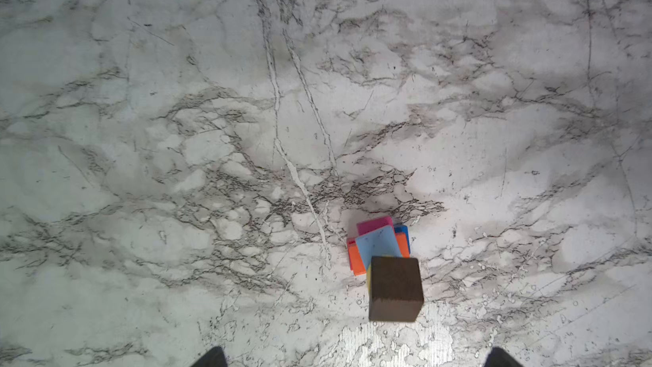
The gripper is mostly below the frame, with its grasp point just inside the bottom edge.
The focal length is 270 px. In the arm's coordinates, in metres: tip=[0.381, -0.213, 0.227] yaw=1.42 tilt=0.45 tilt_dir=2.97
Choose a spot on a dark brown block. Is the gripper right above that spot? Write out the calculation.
Dark brown block: pixel (397, 299)
Spot straight below the gripper: (348, 261)
Gap right in the picture ~ 0.026 m
Gap up in the picture ~ 0.004 m
Picture right, in the arm's axes = (cos(yaw), sin(yaw)) = (cos(1.42), sin(1.42)) = (0.150, 0.989)
Picture up, in the arm's axes = (-sin(yaw), cos(yaw)) = (-0.989, 0.150)
Move = gap right * picture right + gap up * picture up = 0.026 * (0.150, 0.989) + 0.004 * (-0.989, 0.150) = (0.000, 0.026) m
Target = tip + move = (0.381, -0.213) + (0.000, 0.026) = (0.381, -0.187) m
Length of the move = sqrt(0.000**2 + 0.026**2) = 0.026 m
Lined up (within 0.02 m)? 0.026 >= 0.02, so no
